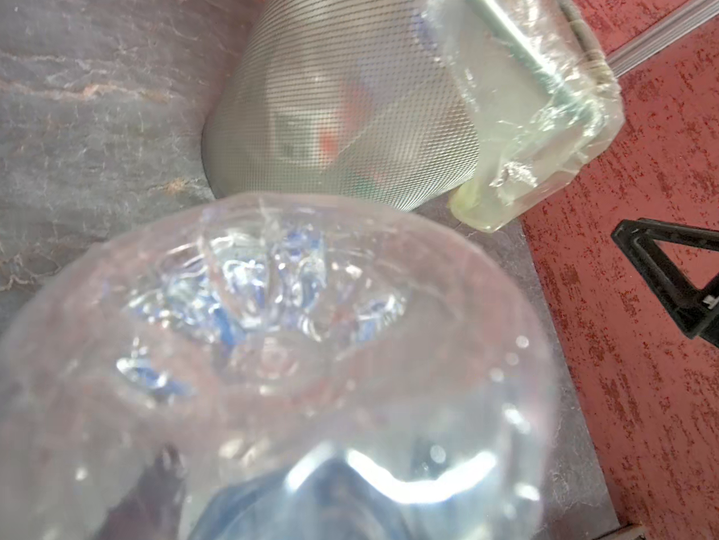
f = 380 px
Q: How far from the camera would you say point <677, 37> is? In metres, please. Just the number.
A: 0.763
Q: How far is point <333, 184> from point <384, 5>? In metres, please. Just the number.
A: 0.128
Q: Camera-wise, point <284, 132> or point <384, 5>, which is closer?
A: point <384, 5>
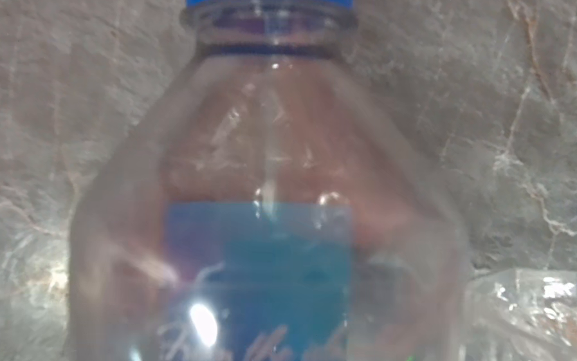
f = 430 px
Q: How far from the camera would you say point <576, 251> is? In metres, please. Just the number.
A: 0.132
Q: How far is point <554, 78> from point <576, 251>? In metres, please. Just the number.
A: 0.048
